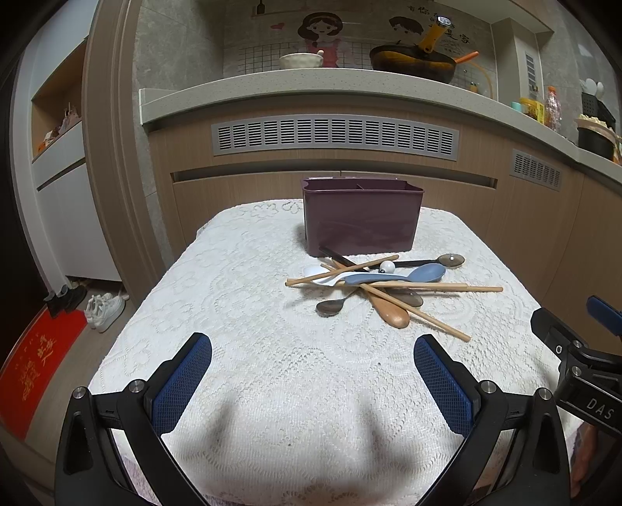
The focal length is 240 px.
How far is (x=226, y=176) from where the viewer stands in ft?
1.770

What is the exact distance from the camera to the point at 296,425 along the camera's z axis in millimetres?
159

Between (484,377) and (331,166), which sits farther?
(331,166)

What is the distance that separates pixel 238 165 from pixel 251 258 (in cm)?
29.0

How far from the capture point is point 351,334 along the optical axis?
0.241 metres

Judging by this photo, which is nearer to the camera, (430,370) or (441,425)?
(430,370)

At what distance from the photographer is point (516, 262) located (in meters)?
0.607

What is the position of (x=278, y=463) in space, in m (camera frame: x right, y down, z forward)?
(-0.025, 0.148, 0.130)

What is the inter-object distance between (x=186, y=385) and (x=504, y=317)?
1.139 ft

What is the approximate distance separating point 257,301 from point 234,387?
120mm

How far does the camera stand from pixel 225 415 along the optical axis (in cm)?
16.3

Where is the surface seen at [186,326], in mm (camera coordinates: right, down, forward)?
(-148, 74, 247)

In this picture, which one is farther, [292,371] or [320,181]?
[320,181]

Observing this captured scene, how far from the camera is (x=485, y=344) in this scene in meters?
0.209

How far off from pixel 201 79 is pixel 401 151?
800 mm

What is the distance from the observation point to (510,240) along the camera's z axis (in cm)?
57.0

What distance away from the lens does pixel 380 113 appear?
0.441m

